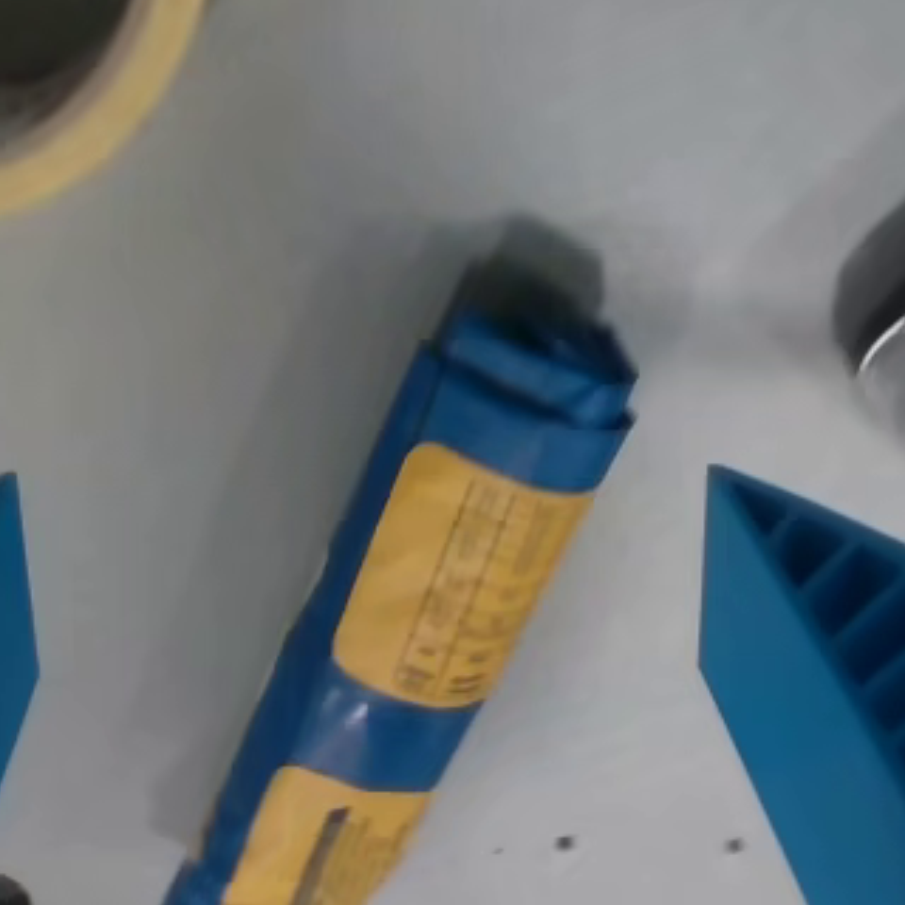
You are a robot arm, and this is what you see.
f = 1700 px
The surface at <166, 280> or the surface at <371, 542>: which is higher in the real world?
The surface at <371, 542>
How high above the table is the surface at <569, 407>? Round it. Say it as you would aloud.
One inch
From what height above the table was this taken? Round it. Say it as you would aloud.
Eleven inches
